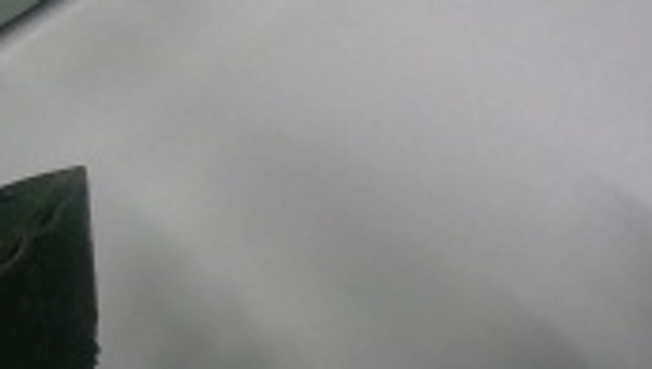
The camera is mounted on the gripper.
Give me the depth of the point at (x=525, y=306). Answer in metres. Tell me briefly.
The range from the camera to the point at (x=525, y=306) is 0.124 m.

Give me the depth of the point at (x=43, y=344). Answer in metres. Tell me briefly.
The range from the camera to the point at (x=43, y=344) is 0.079 m.

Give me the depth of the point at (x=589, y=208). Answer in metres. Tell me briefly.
The range from the camera to the point at (x=589, y=208) is 0.133 m.

